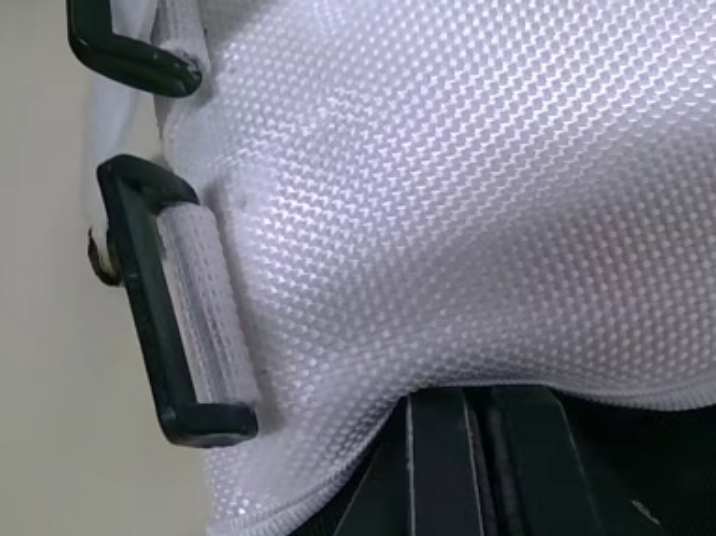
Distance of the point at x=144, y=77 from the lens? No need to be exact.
Approximately 4 in.

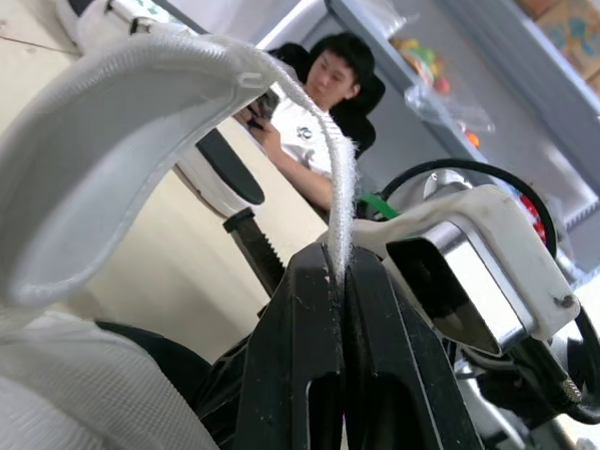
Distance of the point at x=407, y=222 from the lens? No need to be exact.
Approximately 5 in.

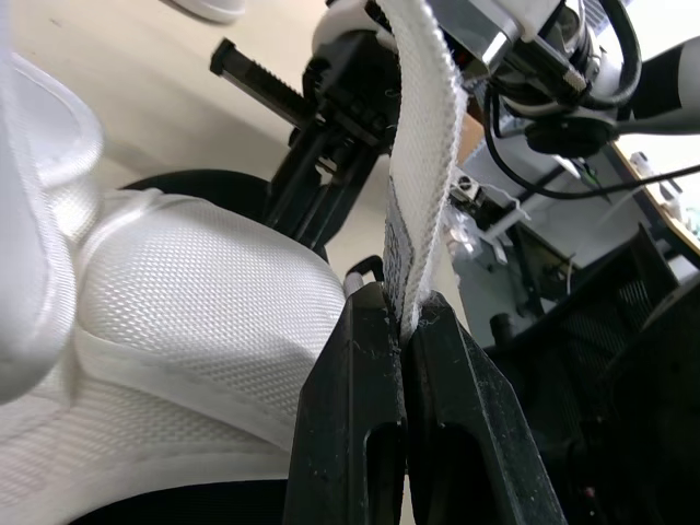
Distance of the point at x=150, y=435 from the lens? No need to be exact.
Approximately 3 in.

